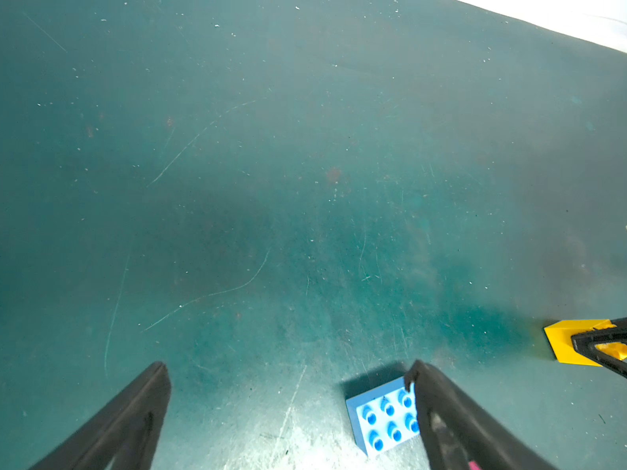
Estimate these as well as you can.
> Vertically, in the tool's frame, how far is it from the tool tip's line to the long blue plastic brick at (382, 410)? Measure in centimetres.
10.9 centimeters down.
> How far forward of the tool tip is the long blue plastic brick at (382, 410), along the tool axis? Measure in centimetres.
5.5 centimeters.
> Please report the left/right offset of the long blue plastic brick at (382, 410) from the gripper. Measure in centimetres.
6.7 centimeters to the right.
